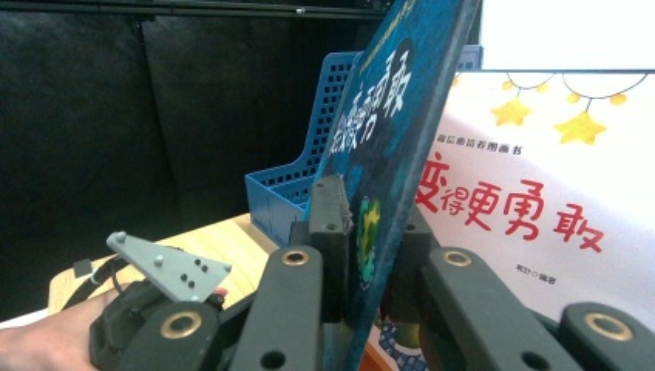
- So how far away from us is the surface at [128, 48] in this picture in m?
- It's 1.02 meters away.
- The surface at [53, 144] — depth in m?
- That's 0.97 meters.
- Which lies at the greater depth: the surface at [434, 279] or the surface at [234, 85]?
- The surface at [234, 85], by depth.
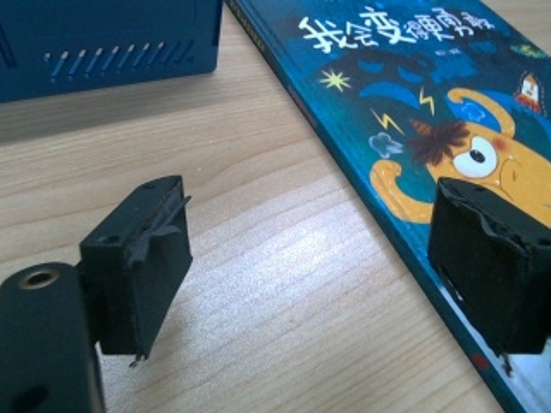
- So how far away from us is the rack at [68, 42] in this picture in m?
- It's 0.15 meters away.
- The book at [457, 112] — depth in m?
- That's 0.21 meters.
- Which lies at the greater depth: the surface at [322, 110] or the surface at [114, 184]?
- The surface at [322, 110], by depth.
